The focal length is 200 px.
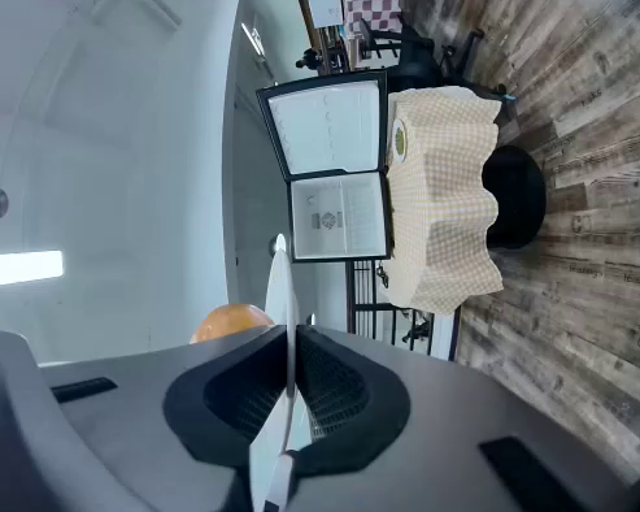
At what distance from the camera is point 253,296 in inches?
151.97

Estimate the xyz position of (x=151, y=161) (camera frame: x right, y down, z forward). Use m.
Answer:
(-2.120, -1.159, 1.757)

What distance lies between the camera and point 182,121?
5.495ft

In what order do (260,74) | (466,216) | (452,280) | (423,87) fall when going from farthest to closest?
(260,74) > (423,87) > (452,280) > (466,216)

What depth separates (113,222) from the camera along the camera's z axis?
163.9cm

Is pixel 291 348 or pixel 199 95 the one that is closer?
pixel 291 348

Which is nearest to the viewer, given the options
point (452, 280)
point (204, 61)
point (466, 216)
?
point (466, 216)

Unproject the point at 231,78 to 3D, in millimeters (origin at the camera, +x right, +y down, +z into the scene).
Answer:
(-1018, -2139, 1653)

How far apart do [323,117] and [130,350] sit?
3.34 metres

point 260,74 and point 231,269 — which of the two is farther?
point 260,74

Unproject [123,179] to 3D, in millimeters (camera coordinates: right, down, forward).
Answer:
(-2547, -940, 1691)

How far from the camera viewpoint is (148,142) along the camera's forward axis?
1723mm

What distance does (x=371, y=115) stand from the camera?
0.59 m

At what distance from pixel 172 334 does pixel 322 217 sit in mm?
2391

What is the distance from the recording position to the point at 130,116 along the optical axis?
1522 millimetres

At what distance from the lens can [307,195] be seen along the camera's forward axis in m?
1.09

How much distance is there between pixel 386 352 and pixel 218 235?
1999 millimetres

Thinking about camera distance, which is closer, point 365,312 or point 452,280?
point 452,280

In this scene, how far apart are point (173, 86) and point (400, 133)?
3080 millimetres

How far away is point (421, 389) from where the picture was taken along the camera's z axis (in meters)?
0.06

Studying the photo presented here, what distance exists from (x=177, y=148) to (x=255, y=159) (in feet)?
7.66

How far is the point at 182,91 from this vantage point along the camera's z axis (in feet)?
5.32

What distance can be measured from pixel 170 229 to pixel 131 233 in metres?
0.74
